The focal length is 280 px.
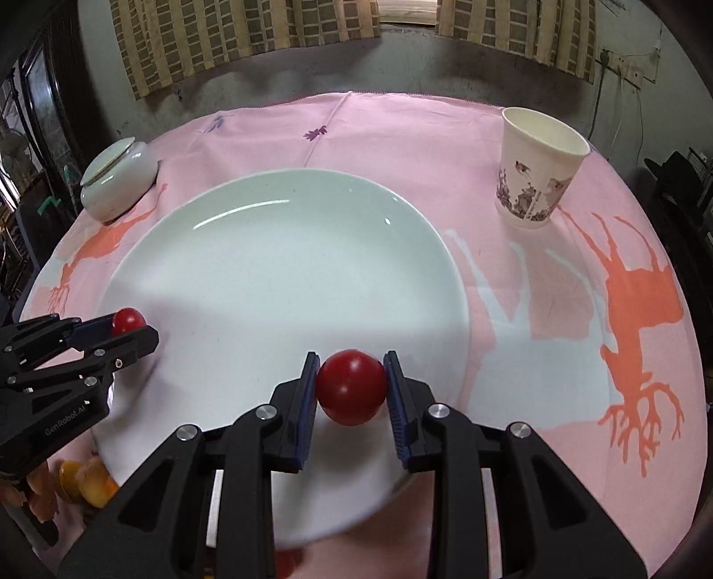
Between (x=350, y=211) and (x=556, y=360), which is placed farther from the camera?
(x=350, y=211)

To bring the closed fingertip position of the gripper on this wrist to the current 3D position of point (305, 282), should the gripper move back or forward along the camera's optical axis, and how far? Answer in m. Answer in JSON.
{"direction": "forward", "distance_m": 0.047}

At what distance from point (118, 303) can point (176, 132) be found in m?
0.429

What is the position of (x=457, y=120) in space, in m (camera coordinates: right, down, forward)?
(0.134, -0.219, 0.283)

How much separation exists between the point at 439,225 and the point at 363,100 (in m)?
0.276

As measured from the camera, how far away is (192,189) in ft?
0.860

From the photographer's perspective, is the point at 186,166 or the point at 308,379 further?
the point at 186,166

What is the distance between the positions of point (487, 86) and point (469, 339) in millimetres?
868

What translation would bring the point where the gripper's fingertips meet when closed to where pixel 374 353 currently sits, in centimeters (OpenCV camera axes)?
(1.1, -0.3, 1.5)

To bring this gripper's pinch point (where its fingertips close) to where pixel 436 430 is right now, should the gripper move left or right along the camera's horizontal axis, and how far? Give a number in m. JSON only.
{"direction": "right", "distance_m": 0.023}

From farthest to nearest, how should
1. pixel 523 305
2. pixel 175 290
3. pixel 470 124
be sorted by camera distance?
1. pixel 470 124
2. pixel 175 290
3. pixel 523 305

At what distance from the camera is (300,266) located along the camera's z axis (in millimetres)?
184

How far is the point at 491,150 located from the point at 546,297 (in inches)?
7.21

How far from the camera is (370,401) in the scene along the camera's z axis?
10.2cm

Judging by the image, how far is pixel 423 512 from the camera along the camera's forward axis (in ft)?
0.325

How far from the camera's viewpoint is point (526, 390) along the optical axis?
0.407 ft

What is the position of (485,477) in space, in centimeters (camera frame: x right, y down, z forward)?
(6.8, 9.6, 10.4)

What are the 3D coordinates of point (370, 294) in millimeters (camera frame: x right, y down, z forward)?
(11, 2, 165)

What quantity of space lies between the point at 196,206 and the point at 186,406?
0.163 m

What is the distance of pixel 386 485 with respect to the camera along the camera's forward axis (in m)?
0.085

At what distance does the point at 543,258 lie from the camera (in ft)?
0.555

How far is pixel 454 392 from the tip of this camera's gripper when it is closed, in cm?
4.9

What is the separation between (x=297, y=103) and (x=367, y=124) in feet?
0.575

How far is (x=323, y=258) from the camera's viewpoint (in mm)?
185

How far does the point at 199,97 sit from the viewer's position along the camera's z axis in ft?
2.333

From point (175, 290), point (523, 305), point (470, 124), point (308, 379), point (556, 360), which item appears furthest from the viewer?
point (470, 124)

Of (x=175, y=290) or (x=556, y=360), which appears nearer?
(x=556, y=360)
